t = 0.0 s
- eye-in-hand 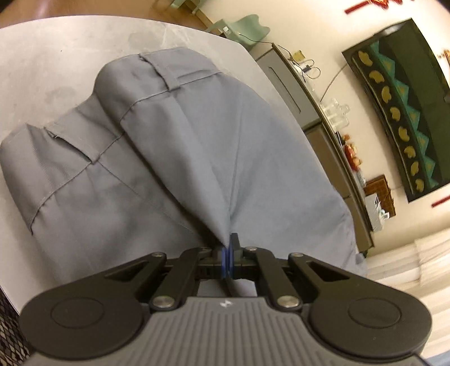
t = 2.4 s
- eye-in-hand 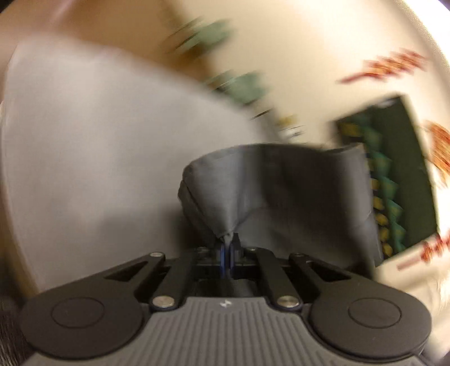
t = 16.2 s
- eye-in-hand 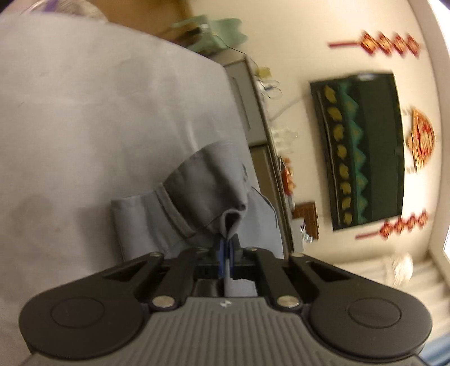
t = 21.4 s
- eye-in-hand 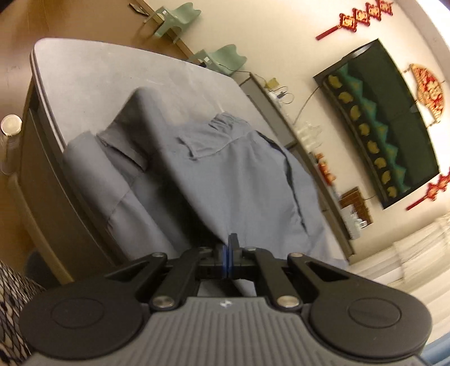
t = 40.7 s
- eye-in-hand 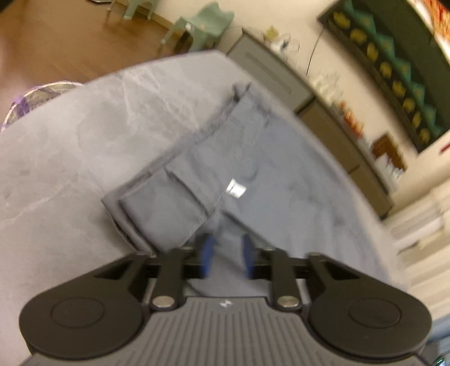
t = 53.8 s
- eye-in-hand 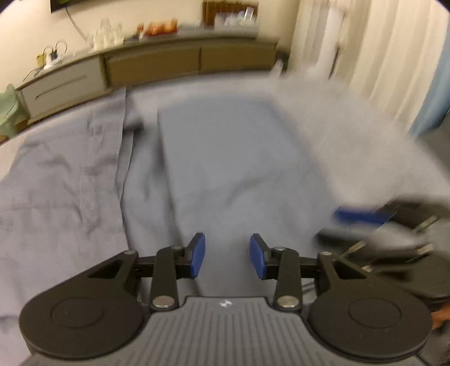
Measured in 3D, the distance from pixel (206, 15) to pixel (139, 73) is 2ft.
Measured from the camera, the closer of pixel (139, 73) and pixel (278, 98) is pixel (278, 98).
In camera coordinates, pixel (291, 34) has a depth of 5ft.
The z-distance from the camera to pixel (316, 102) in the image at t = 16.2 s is 5ft.
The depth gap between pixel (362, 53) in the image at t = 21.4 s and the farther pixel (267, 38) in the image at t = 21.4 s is 1ft.
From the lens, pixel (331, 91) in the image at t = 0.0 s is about 5ft away.
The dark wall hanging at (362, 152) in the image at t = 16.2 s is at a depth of 5ft.
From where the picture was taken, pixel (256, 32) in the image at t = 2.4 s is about 5ft away.
